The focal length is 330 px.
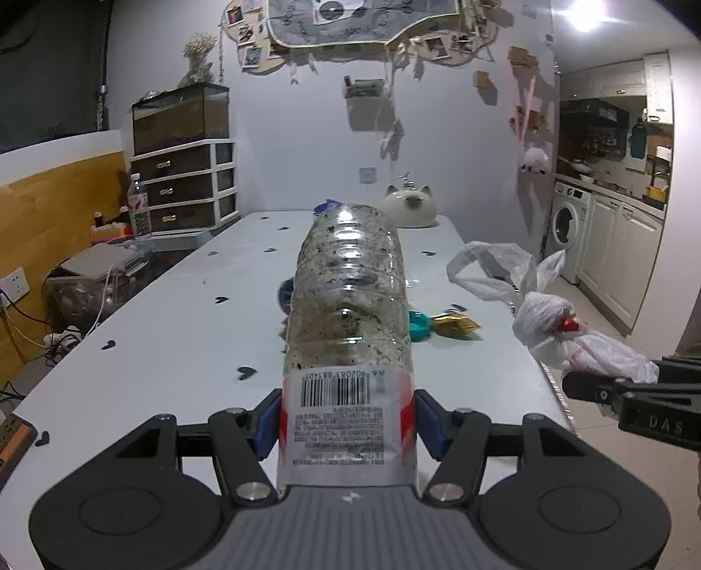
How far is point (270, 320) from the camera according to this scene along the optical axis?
481 millimetres

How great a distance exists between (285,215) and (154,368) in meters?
0.814

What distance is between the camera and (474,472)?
68 mm

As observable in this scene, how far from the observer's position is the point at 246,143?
100.6 cm

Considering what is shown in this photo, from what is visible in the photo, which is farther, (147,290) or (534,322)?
(147,290)

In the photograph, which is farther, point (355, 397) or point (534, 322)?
point (534, 322)

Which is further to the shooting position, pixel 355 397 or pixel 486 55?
pixel 486 55

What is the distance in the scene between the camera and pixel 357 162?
1015 millimetres

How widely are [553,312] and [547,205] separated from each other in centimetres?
107.4

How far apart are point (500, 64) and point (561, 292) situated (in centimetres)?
204.1

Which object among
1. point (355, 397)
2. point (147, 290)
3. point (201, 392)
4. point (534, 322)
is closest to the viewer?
point (355, 397)

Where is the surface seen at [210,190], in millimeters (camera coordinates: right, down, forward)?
(-433, -402, 895)

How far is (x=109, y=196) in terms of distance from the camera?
38.90 inches

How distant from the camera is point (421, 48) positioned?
0.774 metres

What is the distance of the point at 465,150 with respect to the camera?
3.096 feet

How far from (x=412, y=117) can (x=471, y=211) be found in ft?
1.260

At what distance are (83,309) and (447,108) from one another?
1311mm

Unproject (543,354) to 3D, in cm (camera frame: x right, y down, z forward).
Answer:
(13.5, 2.4, 19.9)

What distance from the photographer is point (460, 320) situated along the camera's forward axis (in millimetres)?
426

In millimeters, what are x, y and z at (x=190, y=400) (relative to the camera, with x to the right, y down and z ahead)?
(-178, 90, 328)

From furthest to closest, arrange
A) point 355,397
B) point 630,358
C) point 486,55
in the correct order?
point 486,55
point 630,358
point 355,397

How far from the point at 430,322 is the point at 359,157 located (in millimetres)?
790

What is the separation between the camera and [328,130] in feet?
3.172
